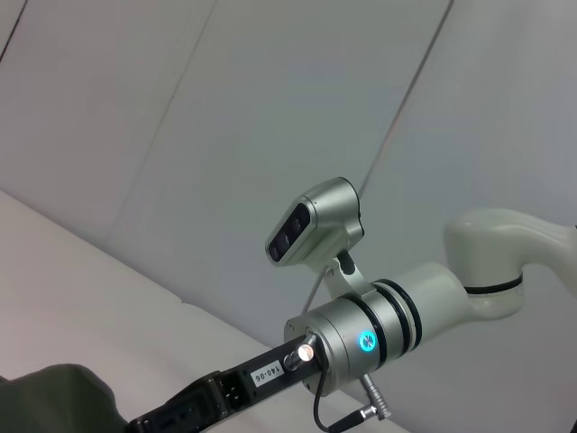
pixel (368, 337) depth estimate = 42.0 centimetres
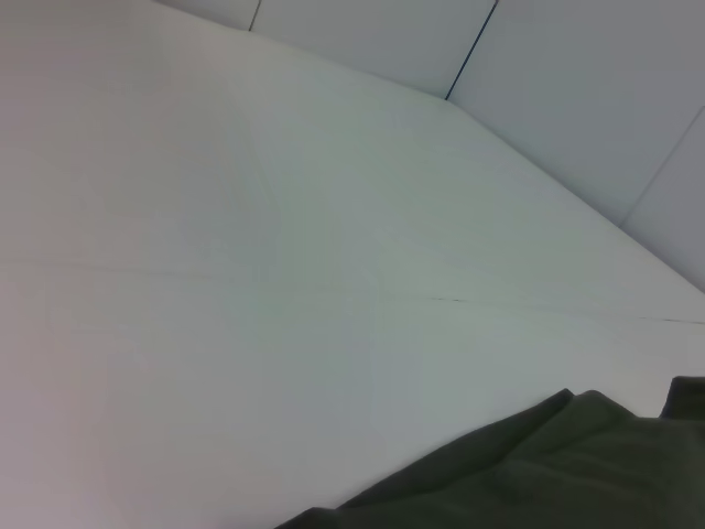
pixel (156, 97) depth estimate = 54.4 centimetres
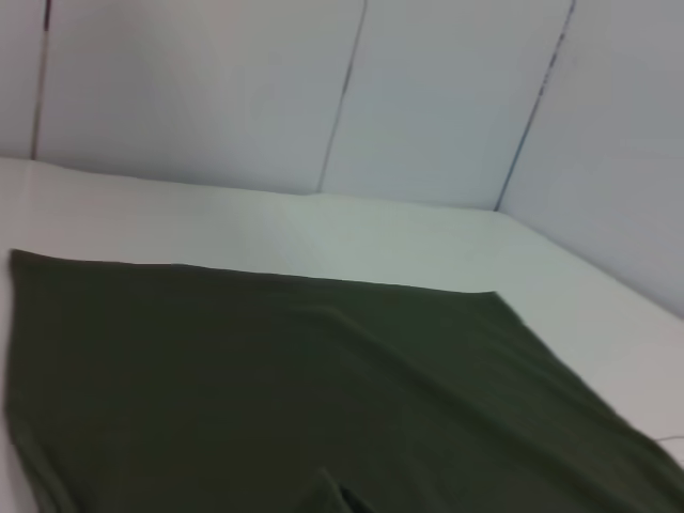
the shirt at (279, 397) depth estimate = 48.4 centimetres
